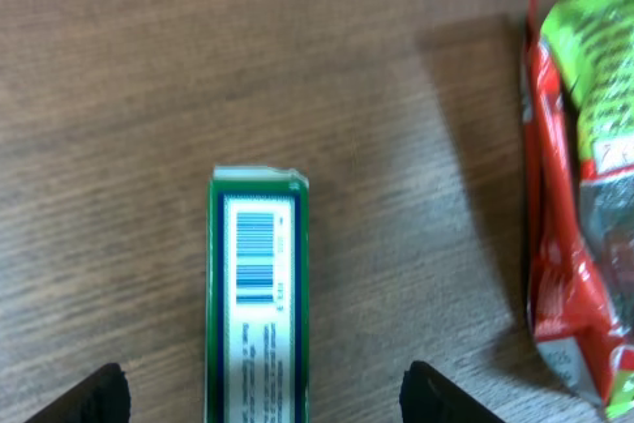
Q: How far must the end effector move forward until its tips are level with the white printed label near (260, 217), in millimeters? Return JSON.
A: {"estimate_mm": 26}
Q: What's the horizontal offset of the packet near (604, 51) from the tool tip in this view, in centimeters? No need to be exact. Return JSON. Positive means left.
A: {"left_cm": -11}
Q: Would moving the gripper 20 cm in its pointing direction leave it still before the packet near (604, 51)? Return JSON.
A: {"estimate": false}
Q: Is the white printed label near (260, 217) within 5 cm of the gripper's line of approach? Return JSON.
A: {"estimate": true}
